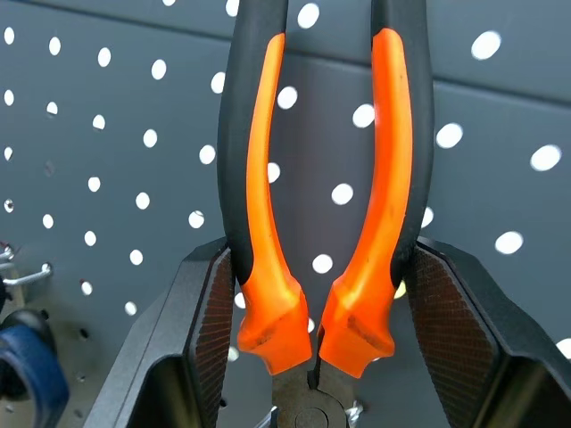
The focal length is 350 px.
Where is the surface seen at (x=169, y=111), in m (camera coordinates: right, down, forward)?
(-0.042, -0.040, 0.135)

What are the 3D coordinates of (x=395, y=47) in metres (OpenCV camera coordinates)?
(0.026, -0.038, 0.078)

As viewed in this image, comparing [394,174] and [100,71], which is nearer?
[394,174]

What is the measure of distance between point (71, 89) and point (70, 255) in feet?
0.245

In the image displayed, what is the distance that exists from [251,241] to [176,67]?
8.3 cm

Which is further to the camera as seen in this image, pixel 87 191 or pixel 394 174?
pixel 87 191

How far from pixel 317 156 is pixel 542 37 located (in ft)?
0.231

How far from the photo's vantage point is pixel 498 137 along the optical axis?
103 mm

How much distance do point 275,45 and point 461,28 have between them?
5.9cm

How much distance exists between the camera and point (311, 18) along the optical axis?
11.1 cm

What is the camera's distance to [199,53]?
127mm

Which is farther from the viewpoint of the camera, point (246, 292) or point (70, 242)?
point (70, 242)

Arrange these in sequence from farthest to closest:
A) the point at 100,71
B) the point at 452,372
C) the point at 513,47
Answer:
the point at 100,71, the point at 513,47, the point at 452,372

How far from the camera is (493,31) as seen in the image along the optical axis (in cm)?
9.9

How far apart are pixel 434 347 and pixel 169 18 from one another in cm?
13.7

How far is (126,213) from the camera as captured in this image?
148 millimetres

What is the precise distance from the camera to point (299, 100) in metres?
0.117

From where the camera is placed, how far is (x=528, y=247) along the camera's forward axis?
10.6 cm

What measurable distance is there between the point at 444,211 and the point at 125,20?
137 mm

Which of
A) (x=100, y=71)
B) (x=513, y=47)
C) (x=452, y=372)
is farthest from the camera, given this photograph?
(x=100, y=71)

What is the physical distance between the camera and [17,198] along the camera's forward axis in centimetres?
16.9

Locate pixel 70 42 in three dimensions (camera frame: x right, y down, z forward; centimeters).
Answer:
(-8.8, -7.3, 14.6)

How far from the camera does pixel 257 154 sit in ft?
0.270
